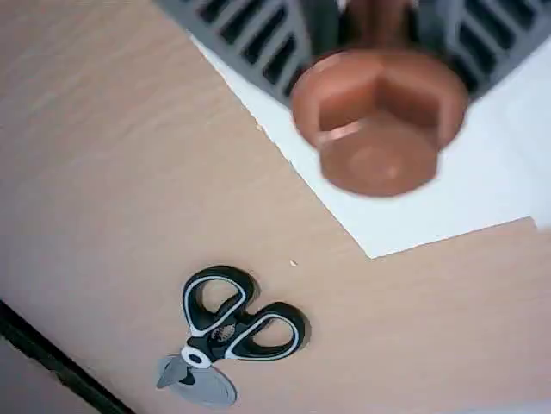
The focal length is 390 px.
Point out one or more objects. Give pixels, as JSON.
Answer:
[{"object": "copper-coloured hex-head bolt", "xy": [379, 121]}]

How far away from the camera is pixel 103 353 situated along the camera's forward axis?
27.1cm

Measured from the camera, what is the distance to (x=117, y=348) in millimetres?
267

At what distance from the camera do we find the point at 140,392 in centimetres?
27.5
